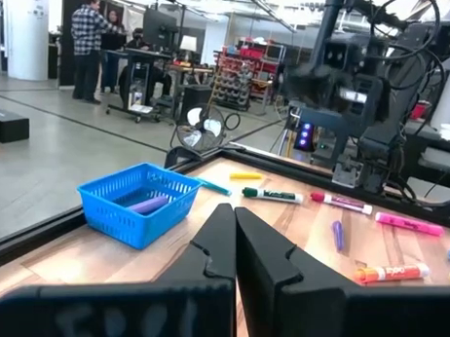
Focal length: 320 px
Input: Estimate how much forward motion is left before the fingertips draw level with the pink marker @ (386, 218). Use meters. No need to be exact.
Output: 0.31 meters
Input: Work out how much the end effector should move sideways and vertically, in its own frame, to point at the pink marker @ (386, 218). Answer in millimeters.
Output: 249 millimeters to the right and 175 millimeters down
